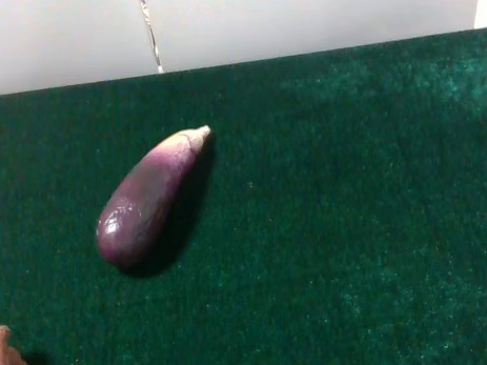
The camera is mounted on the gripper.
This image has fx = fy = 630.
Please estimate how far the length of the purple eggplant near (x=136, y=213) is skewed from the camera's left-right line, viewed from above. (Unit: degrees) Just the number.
69
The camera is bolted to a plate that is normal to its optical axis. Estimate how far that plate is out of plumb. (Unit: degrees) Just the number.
42
